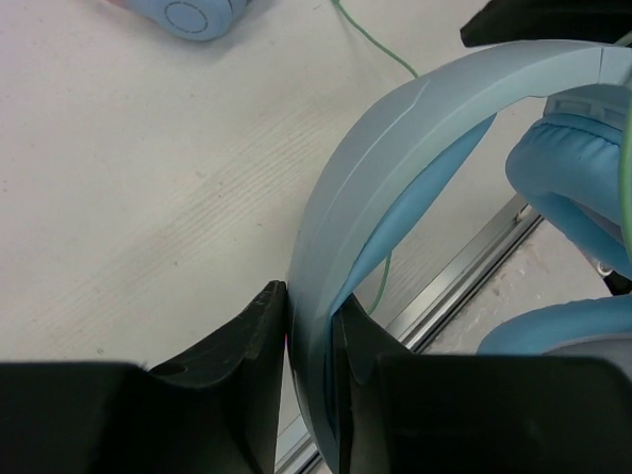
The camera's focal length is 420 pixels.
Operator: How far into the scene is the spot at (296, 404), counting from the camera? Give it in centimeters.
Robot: ~34.3cm
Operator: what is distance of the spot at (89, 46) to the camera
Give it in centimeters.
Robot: ~34.8cm
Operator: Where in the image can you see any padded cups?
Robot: (587, 186)
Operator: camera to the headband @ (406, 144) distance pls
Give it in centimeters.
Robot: ~10.2cm
